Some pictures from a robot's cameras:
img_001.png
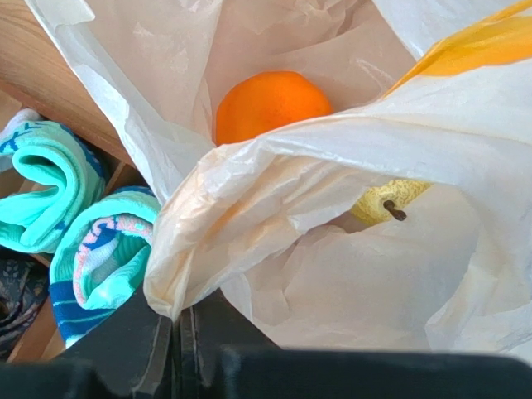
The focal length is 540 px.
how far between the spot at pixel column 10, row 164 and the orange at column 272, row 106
Roughly 167 millimeters.
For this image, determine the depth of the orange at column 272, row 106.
The orange at column 272, row 106 sits about 326 millimeters away.
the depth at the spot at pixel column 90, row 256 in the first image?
294 millimeters from the camera.
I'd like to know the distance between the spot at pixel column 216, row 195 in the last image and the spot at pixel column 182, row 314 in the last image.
My estimate is 25 millimeters.
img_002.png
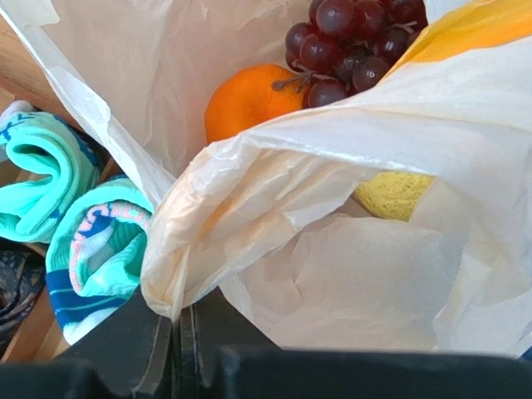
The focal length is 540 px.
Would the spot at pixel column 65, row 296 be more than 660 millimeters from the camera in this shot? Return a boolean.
False
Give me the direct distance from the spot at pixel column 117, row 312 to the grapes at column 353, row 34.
About 225 millimeters.
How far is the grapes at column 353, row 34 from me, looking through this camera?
283 millimeters from the camera.
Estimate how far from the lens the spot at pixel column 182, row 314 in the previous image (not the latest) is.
I'd estimate 99 millimeters.
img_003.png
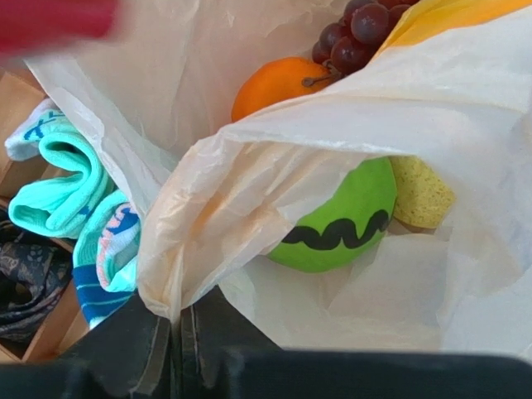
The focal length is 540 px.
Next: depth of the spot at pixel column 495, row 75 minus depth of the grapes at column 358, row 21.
-152 millimeters, approximately.
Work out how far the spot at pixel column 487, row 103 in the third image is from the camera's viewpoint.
Somewhere near 131 millimeters.
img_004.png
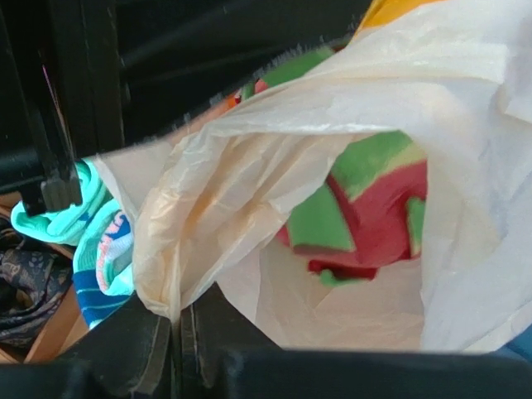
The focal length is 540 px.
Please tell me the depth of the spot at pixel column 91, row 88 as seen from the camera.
Looks like 85 millimeters.
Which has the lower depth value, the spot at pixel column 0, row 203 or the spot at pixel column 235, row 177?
The nearer one is the spot at pixel column 235, row 177.
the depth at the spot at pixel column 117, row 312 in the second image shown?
Around 98 millimeters.
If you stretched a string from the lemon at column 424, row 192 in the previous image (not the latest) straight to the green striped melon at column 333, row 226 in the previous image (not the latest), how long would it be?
It comes to 63 millimeters.
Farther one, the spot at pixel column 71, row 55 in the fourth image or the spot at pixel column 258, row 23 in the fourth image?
The spot at pixel column 258, row 23 in the fourth image lies farther out.
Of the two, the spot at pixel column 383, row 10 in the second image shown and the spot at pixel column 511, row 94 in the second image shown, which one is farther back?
The more distant is the spot at pixel column 383, row 10 in the second image shown.
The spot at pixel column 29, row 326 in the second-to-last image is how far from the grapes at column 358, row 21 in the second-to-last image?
The distance is about 265 millimeters.
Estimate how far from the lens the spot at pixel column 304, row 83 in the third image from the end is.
310 millimeters or so.
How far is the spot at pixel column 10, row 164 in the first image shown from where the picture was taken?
317 millimeters.
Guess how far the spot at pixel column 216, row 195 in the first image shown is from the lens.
Maybe 108 millimeters.
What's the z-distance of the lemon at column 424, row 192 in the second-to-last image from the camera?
The lemon at column 424, row 192 in the second-to-last image sits about 294 millimeters away.
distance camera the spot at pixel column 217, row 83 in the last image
It's roughly 118 millimeters from the lens.
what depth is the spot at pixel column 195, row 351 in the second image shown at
It's about 81 millimeters away.
